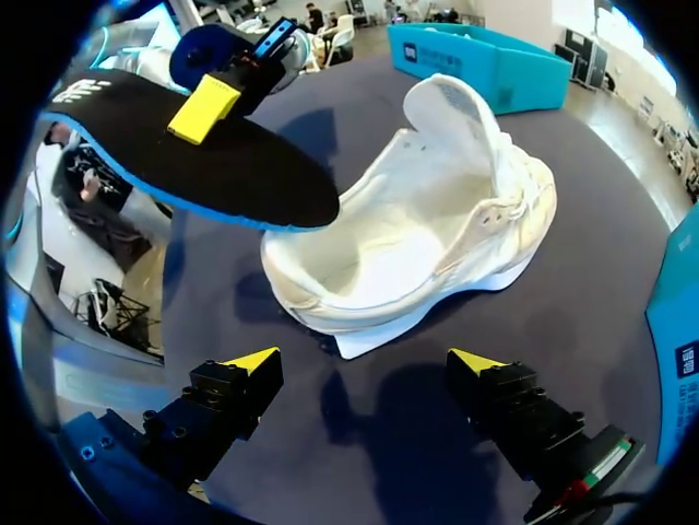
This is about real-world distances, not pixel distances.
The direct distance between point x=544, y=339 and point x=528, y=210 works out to 12.2 centimetres.
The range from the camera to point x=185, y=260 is 29.0 centimetres.
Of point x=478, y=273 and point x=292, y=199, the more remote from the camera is point x=478, y=273.
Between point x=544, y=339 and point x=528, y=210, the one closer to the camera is point x=528, y=210.
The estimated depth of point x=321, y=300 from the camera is 11.3 centimetres.
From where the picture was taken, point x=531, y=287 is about 18.2 centimetres away.
